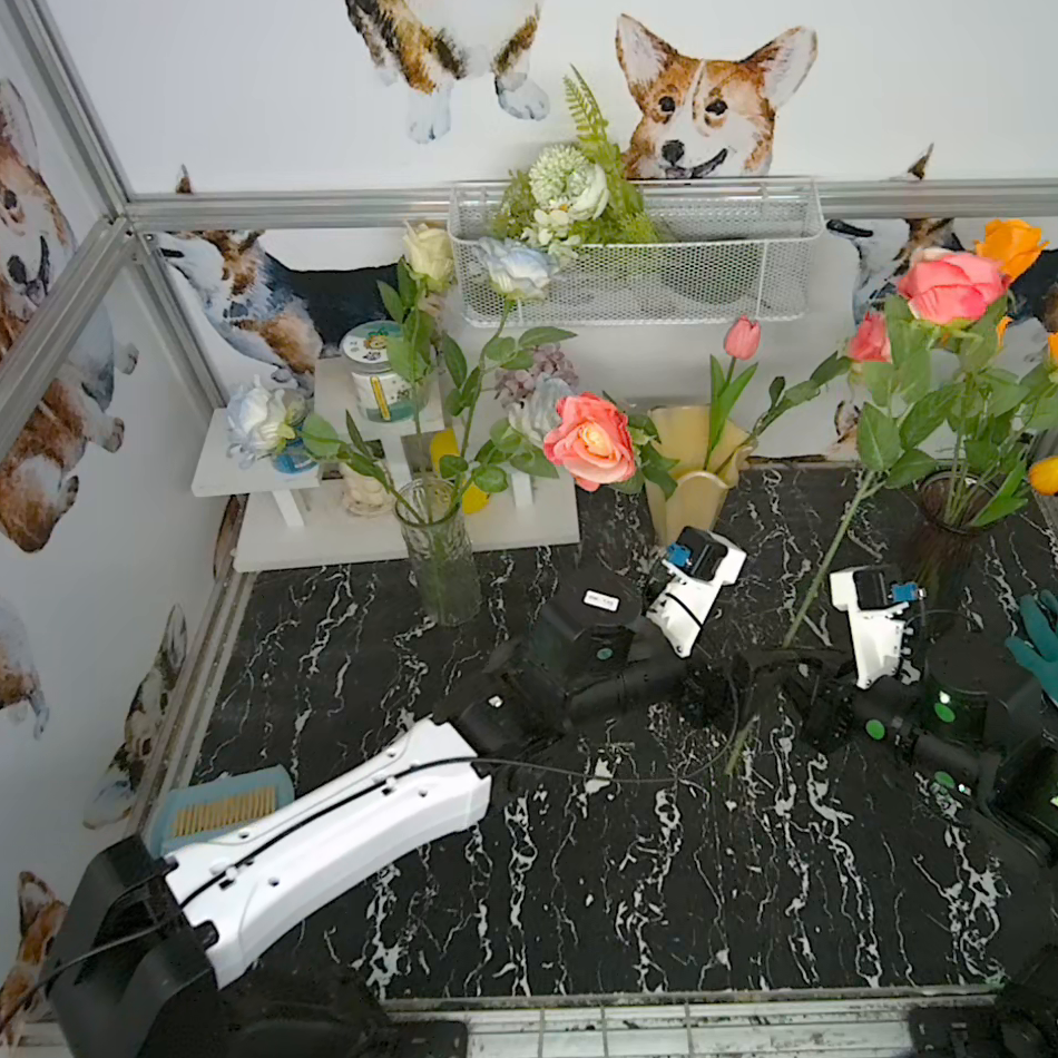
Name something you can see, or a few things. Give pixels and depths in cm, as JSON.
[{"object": "orange tulip", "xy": [1049, 477], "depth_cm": 80.7}, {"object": "pink tulip", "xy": [741, 339], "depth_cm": 90.5}, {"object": "clear jar green lid", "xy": [378, 389], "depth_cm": 93.4}, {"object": "green fern white flower bouquet", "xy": [578, 194], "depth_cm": 78.9}, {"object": "white tiered shelf", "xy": [379, 461], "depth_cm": 109.7}, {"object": "clear ribbed glass vase", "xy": [449, 585], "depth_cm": 101.1}]
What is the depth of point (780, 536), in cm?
116.8
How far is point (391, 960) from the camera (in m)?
0.81
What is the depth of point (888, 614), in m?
0.64
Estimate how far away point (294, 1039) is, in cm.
56.8
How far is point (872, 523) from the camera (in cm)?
117.6
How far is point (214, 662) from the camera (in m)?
1.06
